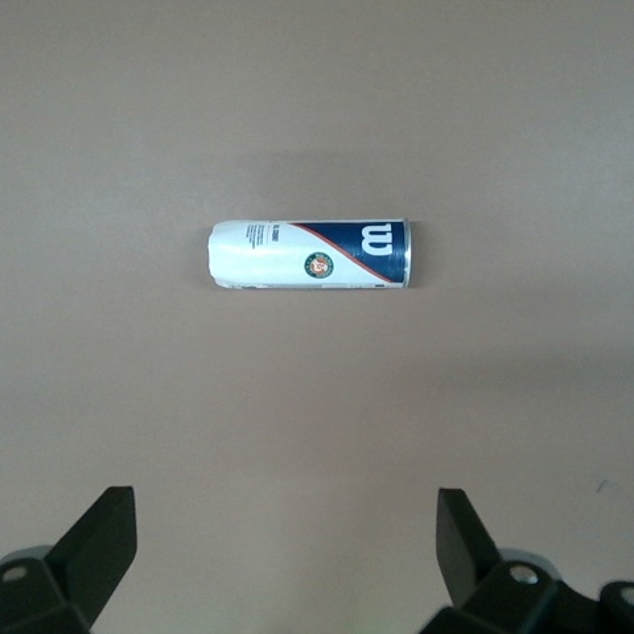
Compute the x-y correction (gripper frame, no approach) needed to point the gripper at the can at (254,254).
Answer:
Left: 5.7cm, up: 10.1cm.
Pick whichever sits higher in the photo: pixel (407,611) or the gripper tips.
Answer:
The gripper tips.
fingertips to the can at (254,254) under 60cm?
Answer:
Yes.
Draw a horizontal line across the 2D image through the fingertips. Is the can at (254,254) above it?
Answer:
Yes.
